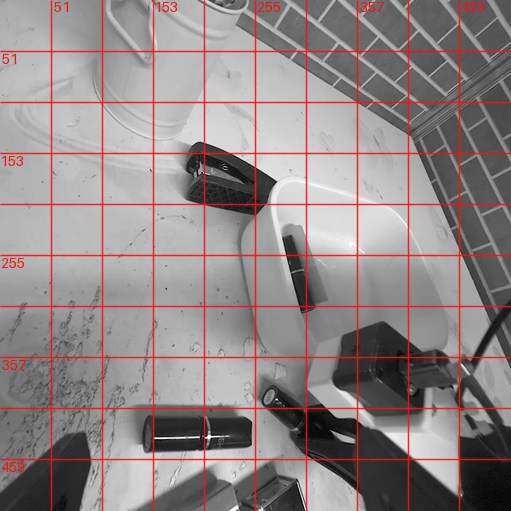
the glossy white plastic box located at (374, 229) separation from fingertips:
14 in
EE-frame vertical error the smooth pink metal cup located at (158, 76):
up: 5 in
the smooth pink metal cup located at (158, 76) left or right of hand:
left
